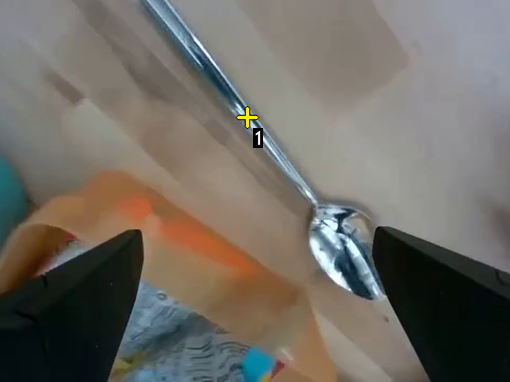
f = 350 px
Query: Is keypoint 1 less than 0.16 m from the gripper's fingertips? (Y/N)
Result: Y.
